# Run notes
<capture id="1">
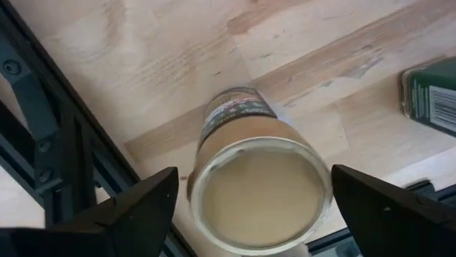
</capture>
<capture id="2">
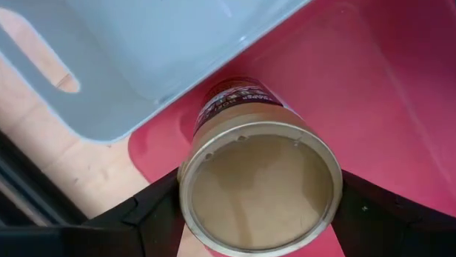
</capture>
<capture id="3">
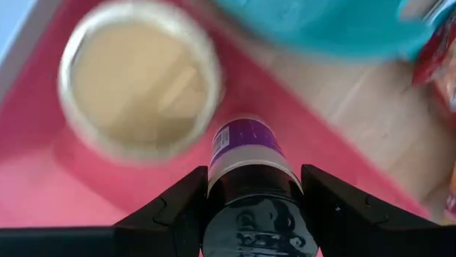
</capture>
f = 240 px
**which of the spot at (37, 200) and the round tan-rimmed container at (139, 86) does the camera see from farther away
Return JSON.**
{"result": "spot at (37, 200)"}

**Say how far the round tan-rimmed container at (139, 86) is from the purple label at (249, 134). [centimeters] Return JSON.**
{"result_cm": 5.4}

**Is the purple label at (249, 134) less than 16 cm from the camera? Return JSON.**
{"result": true}

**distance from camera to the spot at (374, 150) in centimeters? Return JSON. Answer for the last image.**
{"result_cm": 20.8}

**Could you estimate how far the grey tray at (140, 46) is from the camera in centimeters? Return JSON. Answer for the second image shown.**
{"result_cm": 19.2}

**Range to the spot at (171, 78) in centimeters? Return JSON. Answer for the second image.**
{"result_cm": 19.7}

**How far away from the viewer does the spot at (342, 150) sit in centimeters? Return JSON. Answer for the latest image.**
{"result_cm": 20.9}

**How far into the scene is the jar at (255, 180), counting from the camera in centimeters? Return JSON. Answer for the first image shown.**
{"result_cm": 9.5}

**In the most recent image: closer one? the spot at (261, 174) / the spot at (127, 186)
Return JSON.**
{"result": "spot at (261, 174)"}

